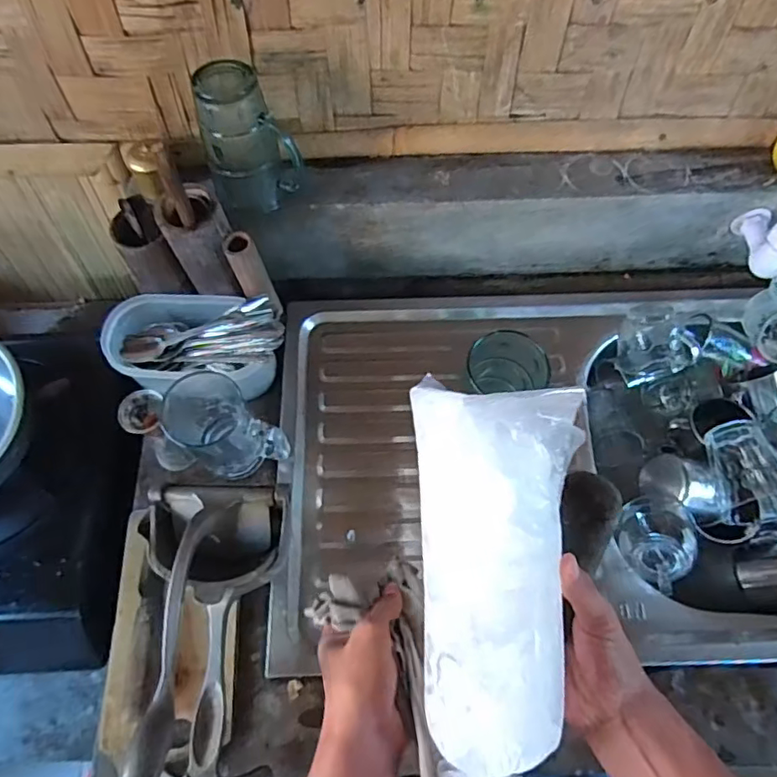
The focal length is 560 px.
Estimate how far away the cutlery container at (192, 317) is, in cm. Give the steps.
Edges: (99, 343), (274, 355)
Actual span ≈ 19.0 cm
Apparent span = √((274 − 99)² + (355 − 343)²) = 175 px
Depth = focal length × actual span ÷ apparent span = 560 × 19.0 ÷ 175 = 60.8 cm
